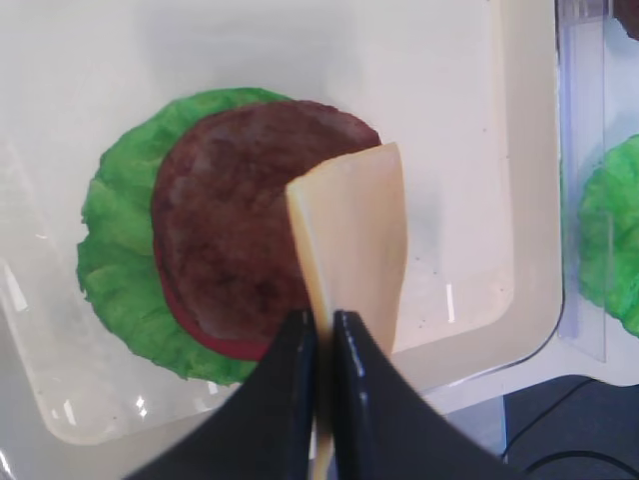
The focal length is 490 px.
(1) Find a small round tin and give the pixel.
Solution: The camera can't see the small round tin from here.
(2) At which pixel can you see a meat patty, and how far away, in cm?
Solution: [235, 235], 16.8cm
(3) Of the tray near [529, 251] and point [272, 94], which lies nearer to the camera?
Solution: point [272, 94]
